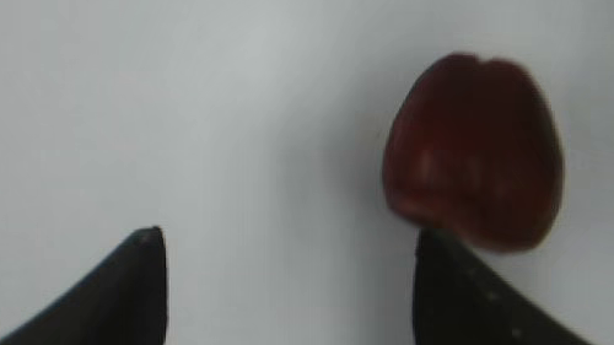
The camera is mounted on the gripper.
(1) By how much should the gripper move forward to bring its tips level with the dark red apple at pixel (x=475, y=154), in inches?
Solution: 4.3 in
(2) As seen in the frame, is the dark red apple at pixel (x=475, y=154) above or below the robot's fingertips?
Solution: above
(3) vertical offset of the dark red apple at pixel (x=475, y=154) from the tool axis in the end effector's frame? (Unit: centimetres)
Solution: 2.3 cm down
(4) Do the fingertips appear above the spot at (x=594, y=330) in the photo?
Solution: yes
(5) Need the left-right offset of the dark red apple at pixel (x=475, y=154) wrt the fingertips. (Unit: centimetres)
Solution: 7.2 cm right
